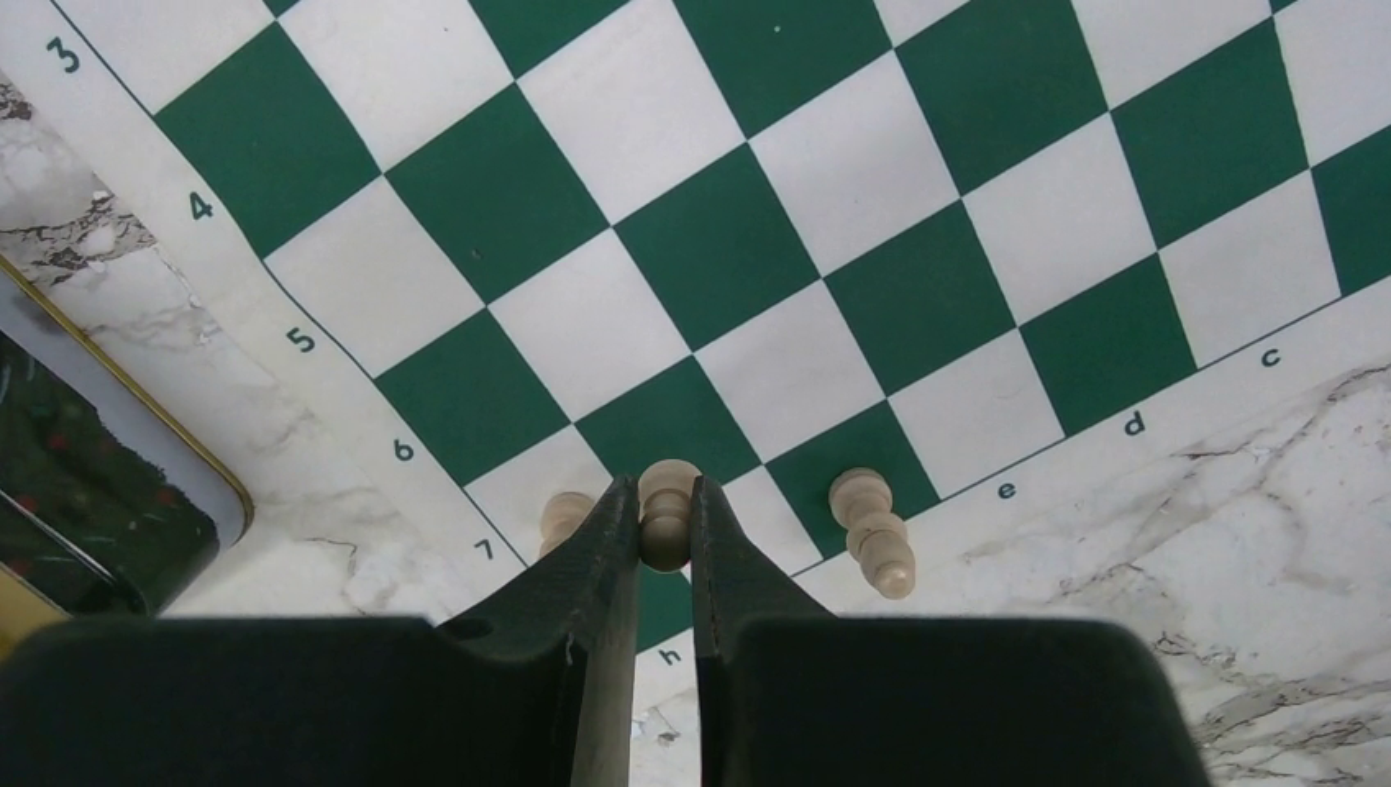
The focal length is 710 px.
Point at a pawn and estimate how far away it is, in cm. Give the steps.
Position in the image: (861, 499)
Opposite edges: (847, 545), (902, 523)
Size in the image = sqrt((902 - 847)^2 + (545 - 523)^2) = 59 px
True size: about 1.4 cm
Depth = focal length * true size / size in the image = 710 * 1.4 / 59 = 16.8 cm
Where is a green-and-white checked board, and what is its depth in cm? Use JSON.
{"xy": [784, 241], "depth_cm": 17.0}
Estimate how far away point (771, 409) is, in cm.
18.7
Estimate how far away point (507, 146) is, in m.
0.160
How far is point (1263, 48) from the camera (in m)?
0.156
